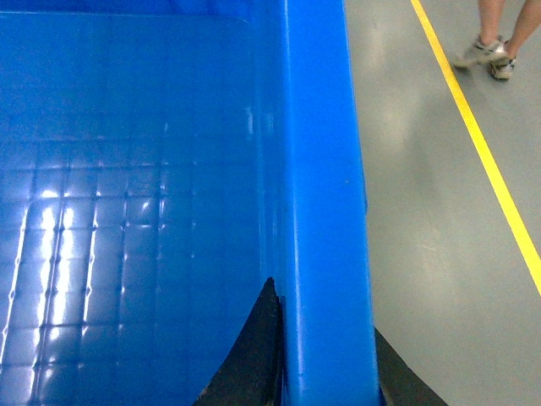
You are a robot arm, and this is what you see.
Seen from the camera, the grey floor located at column 423, row 212 lies at a depth of 130.5 centimeters.
The distance from the grey floor located at column 423, row 212 to the spot at pixel column 201, row 167 is 123.4 centimeters.
A string stretched from the spot at pixel column 91, row 108 to the spot at pixel column 123, row 85 would measure 2.9 centimeters.
From where the picture was taken, the spot at pixel column 123, row 85 is about 25.1 centimeters away.
The depth of the spot at pixel column 308, row 101 is 7.5 centimeters.
Relative to the spot at pixel column 353, row 256, the spot at pixel column 9, row 237 is further back by 14.5 centimeters.
As the crow flies, the spot at pixel column 353, row 256 to the spot at pixel column 308, row 101 is 3.5 centimeters.
As far as I can tell, the spot at pixel column 201, row 167 is 23.7 centimeters from the camera.
